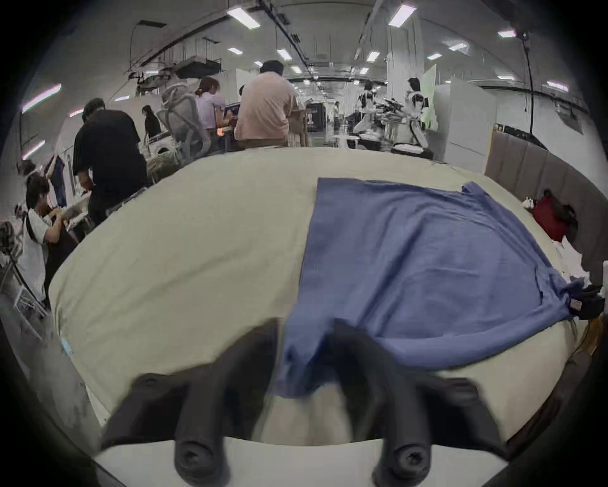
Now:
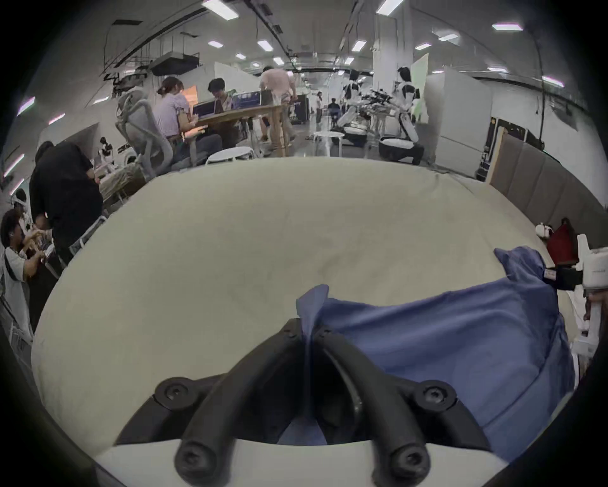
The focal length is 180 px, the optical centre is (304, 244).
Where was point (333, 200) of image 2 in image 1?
[353, 166]
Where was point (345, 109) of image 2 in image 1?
[360, 117]
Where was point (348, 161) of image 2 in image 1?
[362, 152]
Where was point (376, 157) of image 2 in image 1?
hidden
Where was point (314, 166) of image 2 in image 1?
[338, 152]
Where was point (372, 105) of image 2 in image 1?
[386, 113]
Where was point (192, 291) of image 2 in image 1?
[269, 193]
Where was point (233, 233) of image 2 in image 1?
[290, 175]
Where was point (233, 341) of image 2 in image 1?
[302, 205]
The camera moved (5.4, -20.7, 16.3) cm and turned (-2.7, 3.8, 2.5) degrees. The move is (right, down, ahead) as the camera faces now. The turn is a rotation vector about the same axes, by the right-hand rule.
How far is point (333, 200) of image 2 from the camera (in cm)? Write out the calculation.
Same point in image 1: (353, 166)
Lens distortion: too large to triangulate
Depth by eye ≈ 42.5 cm
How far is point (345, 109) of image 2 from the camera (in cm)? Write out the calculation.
Same point in image 1: (360, 117)
Lens distortion: too large to triangulate
Depth by eye ≈ 276.6 cm
